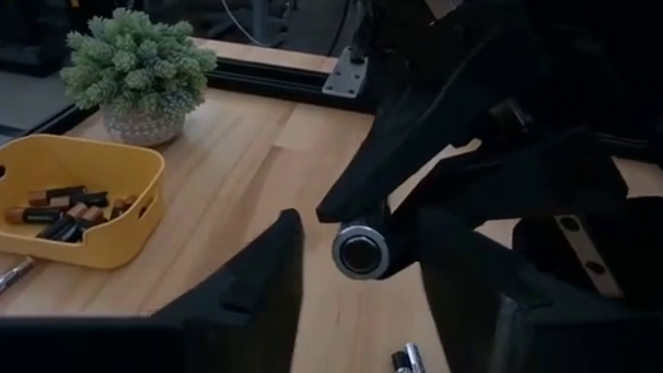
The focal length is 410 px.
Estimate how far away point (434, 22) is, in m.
0.15
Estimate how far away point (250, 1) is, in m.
2.81
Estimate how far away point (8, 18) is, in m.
2.28
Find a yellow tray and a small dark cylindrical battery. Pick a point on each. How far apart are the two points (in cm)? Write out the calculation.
Yellow tray: at (41, 161), depth ≈ 39.4 cm
Small dark cylindrical battery: at (36, 216), depth ≈ 36.3 cm
Offset in the image plane ≈ 5.1 cm
Depth offset = 39.4 − 36.3 = 3.1 cm
Distance = √(offset in the image plane² + depth offset²) = √(5.1² + 3.1²) = 6.0 cm
